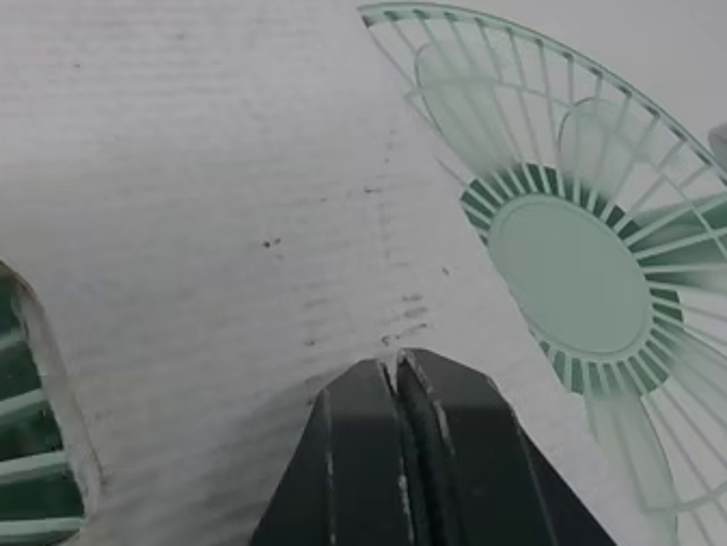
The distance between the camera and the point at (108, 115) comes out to 11 centimeters.
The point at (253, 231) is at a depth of 11 centimeters.
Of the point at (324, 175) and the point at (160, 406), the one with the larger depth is the point at (324, 175).
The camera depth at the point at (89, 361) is 9 centimeters.
